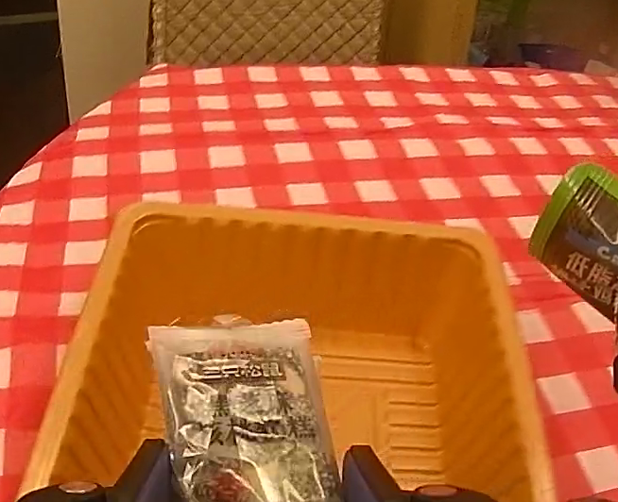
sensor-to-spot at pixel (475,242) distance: 39.6cm
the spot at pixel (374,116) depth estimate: 65.4cm
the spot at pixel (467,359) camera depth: 36.6cm
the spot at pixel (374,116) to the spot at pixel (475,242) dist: 28.8cm
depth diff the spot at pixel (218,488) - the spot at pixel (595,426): -23.8cm
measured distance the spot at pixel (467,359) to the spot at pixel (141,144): 34.5cm
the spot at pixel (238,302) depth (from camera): 41.4cm
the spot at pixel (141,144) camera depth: 58.1cm
